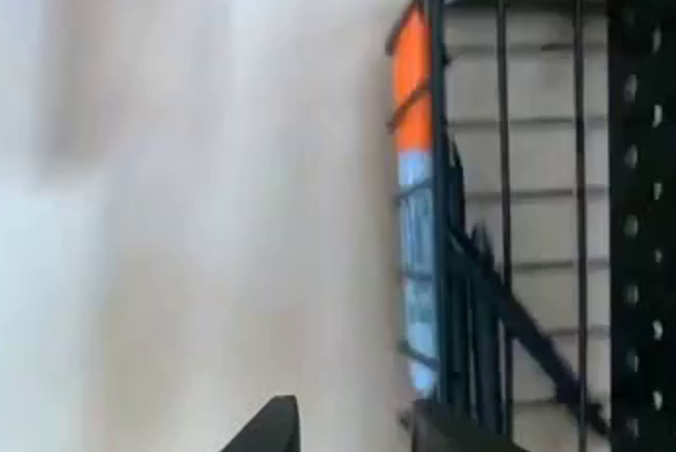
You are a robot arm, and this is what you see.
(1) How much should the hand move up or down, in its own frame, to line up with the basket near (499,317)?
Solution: Down 1.3 in
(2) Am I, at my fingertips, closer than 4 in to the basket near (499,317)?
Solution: No
